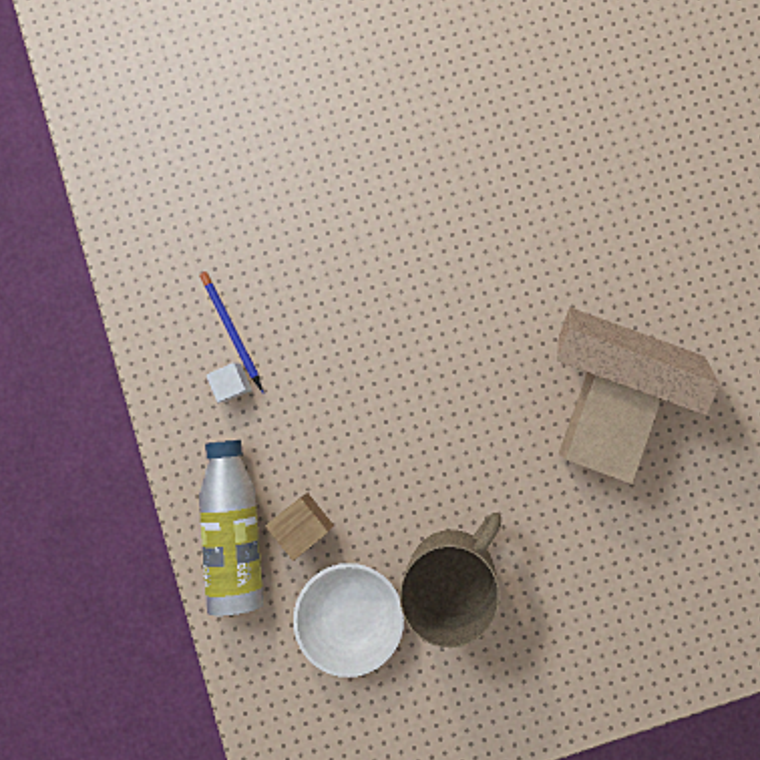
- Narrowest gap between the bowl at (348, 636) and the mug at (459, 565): 7 millimetres
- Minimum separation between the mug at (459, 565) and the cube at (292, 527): 71 millimetres
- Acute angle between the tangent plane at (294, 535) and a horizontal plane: 0°
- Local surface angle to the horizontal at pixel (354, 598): 0°
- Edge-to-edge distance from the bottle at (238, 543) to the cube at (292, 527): 10 millimetres
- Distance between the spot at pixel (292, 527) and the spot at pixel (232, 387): 129 millimetres
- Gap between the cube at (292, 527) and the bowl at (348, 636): 21 millimetres
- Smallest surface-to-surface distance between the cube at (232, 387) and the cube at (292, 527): 102 millimetres
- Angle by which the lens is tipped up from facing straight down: 5°
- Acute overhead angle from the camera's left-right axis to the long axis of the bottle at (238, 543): 85°
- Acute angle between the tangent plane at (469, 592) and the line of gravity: 90°
